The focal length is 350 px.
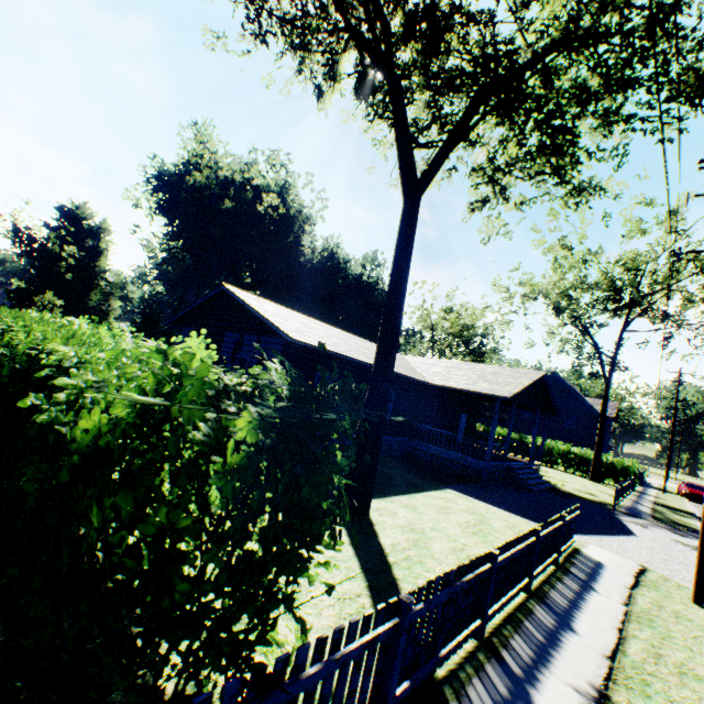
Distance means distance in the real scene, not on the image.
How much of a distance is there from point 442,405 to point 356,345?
27.5 ft

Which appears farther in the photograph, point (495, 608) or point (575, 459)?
point (575, 459)

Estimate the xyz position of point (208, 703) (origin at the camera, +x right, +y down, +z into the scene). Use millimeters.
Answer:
(-836, 2048, 2051)

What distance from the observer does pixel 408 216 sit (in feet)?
34.6

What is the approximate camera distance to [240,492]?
217cm

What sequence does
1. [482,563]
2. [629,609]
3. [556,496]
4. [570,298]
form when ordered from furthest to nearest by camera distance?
[570,298]
[556,496]
[629,609]
[482,563]

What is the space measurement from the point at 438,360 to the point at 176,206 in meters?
35.8

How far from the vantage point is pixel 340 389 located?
292 cm

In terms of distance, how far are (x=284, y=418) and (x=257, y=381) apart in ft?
5.24

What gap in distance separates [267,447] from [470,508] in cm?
1210

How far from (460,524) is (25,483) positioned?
10757mm

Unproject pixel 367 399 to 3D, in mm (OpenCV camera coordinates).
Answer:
(442, 1325, 9750)

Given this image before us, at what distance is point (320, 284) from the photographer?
171ft

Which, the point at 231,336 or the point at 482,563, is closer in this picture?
the point at 482,563

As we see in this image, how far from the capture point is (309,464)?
2482 millimetres

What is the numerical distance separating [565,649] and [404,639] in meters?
3.69

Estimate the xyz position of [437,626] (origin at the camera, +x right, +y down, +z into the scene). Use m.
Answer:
(1.02, 3.30, 4.23)

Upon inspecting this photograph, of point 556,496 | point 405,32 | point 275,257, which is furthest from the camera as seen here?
point 275,257

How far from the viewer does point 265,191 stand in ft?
161

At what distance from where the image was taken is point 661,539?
555 inches

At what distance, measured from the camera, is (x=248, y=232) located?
40.0 metres

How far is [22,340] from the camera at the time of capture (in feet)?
18.6

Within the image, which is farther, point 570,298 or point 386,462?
point 570,298
